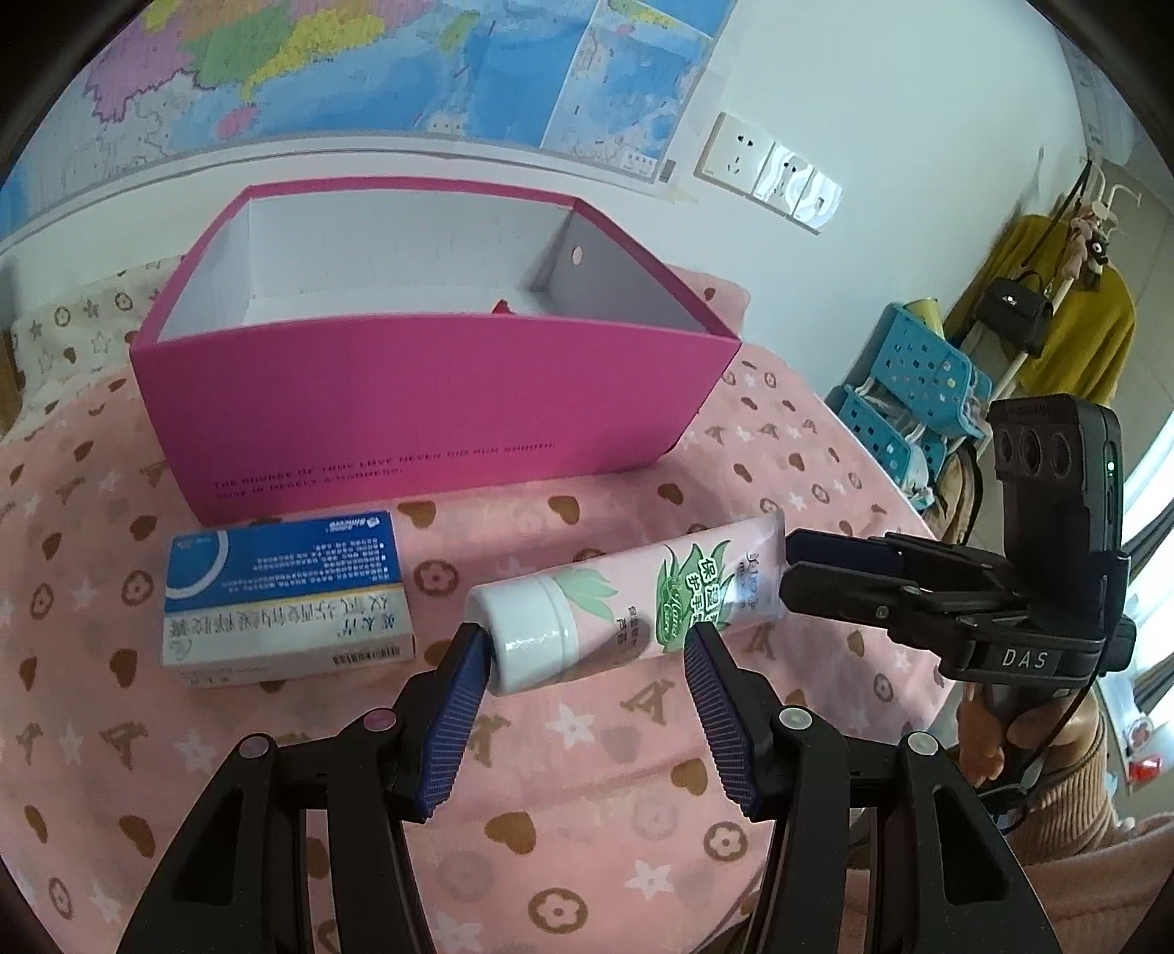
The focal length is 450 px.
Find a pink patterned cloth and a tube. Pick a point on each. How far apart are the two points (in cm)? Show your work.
Pink patterned cloth: at (588, 845), depth ≈ 14.2 cm
Tube: at (624, 599), depth ≈ 13.3 cm
Offset across the image ≈ 10.3 cm
Depth offset = 14.2 - 13.3 = 0.9 cm
Total distance = √(offset across the image² + depth offset²) = √(10.3² + 0.9²) = 10.3 cm
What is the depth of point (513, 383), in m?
0.191
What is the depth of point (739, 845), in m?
0.154
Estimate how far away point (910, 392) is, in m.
0.707
